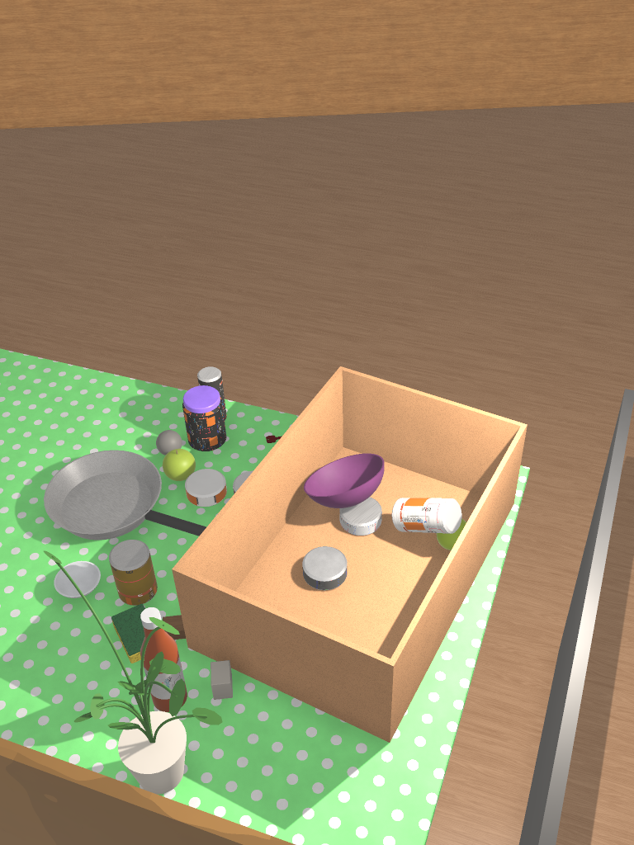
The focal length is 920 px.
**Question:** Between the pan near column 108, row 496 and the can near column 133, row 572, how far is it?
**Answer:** Close to 0.32 meters.

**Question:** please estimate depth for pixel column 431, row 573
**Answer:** About 1.77 meters from the camera.

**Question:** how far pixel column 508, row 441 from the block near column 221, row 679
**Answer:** Best guess: 0.70 meters.

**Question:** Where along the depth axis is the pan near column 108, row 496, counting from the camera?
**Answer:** About 1.95 meters from the camera.

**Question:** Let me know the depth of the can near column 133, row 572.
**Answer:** The can near column 133, row 572 sits about 1.67 meters away.

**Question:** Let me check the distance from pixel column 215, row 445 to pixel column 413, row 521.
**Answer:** Roughly 0.51 meters in a straight line.

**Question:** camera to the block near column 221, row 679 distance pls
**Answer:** Maybe 1.56 meters.

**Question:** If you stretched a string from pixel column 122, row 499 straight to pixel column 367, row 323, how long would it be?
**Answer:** Approximately 1.70 meters.

